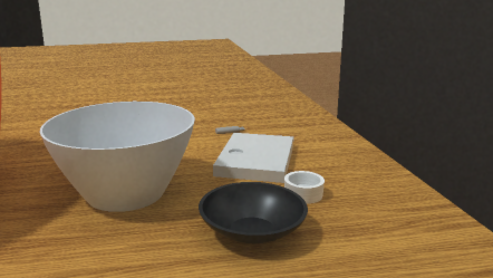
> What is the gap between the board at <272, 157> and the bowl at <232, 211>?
around 49 millimeters
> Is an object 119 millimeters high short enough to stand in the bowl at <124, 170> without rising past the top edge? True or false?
false
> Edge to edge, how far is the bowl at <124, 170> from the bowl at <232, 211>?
around 37 millimeters
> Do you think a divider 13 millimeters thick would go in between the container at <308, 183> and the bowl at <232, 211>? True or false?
true
